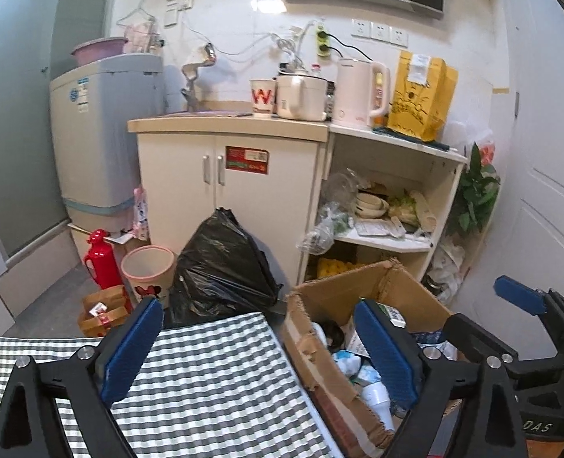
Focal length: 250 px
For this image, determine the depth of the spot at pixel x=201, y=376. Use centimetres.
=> ~31.5 centimetres.
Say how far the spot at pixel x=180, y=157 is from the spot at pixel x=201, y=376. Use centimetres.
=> ~73.6 centimetres.
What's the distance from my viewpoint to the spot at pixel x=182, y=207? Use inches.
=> ~36.2 inches.
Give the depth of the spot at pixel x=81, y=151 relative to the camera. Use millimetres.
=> ~778 millimetres.
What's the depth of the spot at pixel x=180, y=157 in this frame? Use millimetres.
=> ~824 millimetres.
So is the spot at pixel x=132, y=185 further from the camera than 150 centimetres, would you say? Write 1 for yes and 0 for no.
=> 0
